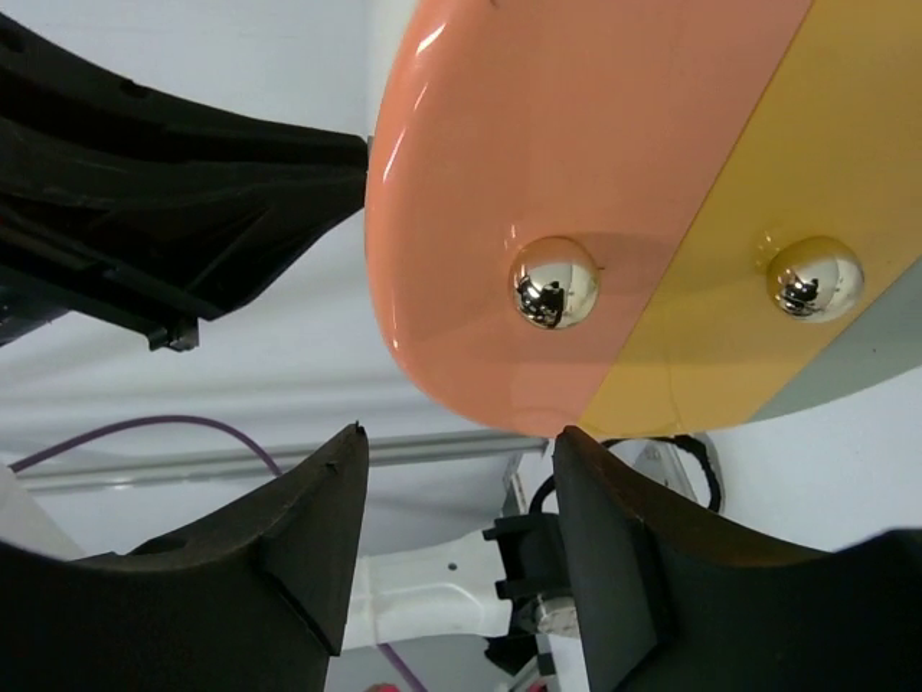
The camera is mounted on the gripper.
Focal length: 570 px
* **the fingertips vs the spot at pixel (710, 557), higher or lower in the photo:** higher
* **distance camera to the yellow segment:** 128 millimetres
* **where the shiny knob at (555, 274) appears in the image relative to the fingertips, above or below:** above
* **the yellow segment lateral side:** right
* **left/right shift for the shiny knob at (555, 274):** 23 millimetres right
